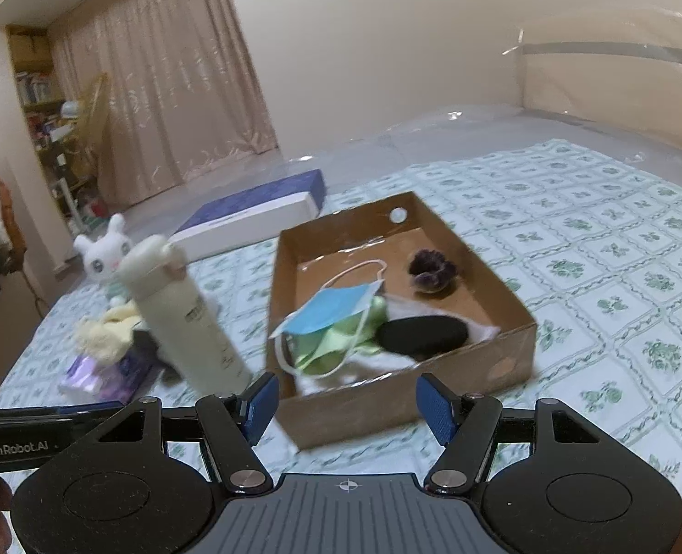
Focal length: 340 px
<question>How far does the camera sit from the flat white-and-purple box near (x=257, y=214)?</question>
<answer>65.7 cm</answer>
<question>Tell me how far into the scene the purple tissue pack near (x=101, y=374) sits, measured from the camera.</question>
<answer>33.6 cm</answer>
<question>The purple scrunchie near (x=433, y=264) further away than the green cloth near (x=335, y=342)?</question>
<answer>yep</answer>
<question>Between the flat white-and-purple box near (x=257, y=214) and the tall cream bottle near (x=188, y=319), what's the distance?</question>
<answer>40.0 cm</answer>
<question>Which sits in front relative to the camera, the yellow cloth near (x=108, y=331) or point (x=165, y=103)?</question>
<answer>the yellow cloth near (x=108, y=331)</answer>
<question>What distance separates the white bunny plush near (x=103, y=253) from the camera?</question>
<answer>58.3 cm</answer>
